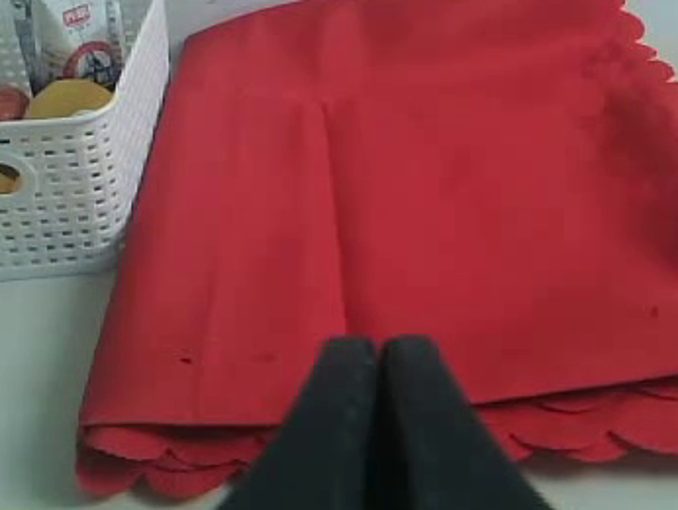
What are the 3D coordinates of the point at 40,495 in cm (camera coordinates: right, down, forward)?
(-10.8, 8.6, 37.0)

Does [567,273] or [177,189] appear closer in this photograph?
[567,273]

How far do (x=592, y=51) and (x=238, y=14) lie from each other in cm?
25.1

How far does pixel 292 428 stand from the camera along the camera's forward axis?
0.311ft

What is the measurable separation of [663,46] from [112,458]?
47.1 cm

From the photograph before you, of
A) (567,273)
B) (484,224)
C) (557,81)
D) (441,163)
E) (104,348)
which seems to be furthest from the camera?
(557,81)

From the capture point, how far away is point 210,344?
0.418 m

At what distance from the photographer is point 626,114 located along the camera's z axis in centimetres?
54.8

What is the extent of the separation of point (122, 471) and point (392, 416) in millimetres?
293

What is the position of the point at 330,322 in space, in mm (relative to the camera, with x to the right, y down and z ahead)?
(-4, 29, 423)

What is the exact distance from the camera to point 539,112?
1.860 feet

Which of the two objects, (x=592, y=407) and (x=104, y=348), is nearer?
(x=592, y=407)

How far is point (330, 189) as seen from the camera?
51.6 centimetres

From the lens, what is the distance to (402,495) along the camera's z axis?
0.088 metres

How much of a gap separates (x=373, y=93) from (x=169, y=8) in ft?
0.590

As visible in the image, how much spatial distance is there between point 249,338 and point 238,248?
0.062 metres

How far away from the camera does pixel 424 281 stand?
0.443 metres

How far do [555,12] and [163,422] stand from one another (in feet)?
1.310

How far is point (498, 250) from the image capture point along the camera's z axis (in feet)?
1.518

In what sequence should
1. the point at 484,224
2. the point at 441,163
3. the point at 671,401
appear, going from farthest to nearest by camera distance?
1. the point at 441,163
2. the point at 484,224
3. the point at 671,401

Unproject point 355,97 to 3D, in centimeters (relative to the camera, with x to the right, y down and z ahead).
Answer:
(1.0, -9.9, 60.1)

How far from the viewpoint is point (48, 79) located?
0.573m

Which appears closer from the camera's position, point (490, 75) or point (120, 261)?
point (120, 261)
